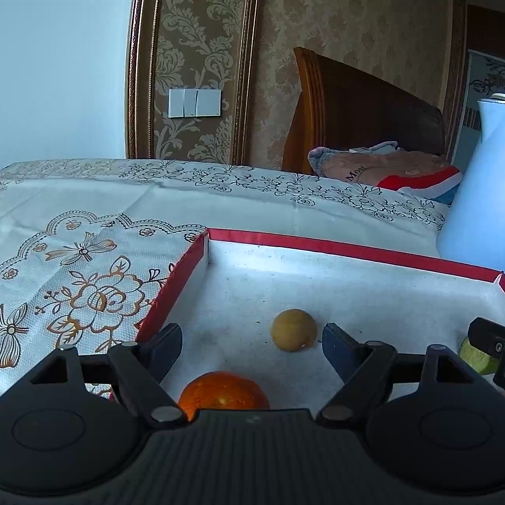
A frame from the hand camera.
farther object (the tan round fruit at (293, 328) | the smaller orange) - The tan round fruit.
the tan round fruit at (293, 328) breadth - 0.030 m.
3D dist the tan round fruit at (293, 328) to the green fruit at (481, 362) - 0.143 m.
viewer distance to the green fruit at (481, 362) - 0.149 m.
